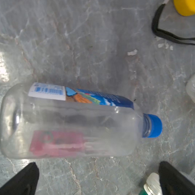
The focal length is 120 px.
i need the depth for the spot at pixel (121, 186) approx. 23.6cm
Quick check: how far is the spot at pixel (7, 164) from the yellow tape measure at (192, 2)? approx. 31.7cm
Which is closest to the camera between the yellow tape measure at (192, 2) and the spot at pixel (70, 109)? the spot at pixel (70, 109)
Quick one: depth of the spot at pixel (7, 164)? approx. 16.1cm
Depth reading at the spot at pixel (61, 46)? approx. 14.7cm
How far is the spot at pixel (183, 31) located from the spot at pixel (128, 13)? approx. 10.0cm
